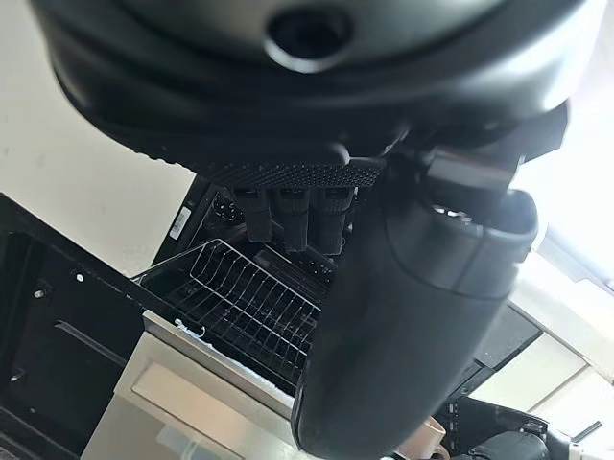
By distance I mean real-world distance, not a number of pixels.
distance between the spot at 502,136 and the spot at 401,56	0.03 m
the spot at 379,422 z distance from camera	0.09 m
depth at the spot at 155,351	0.23 m
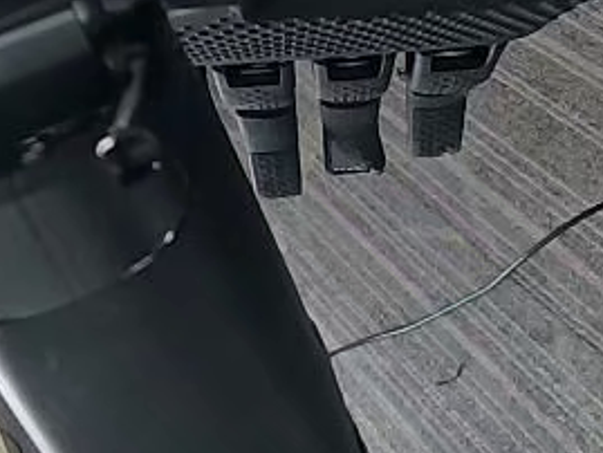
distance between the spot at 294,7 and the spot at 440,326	0.81 m
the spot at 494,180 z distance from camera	0.78 m
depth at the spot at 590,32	0.69 m
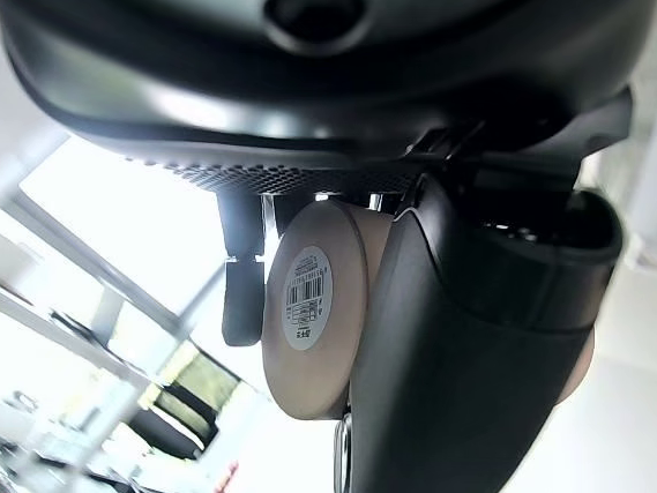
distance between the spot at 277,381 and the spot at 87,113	0.09 m
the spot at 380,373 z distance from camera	0.07 m
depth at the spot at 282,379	0.11 m
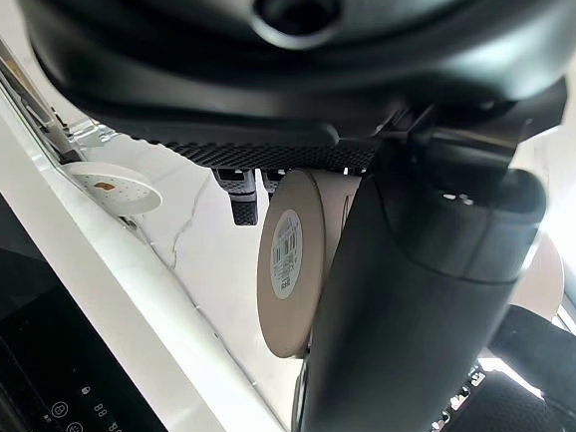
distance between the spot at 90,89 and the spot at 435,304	0.08 m
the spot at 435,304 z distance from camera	0.06 m
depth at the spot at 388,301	0.06 m
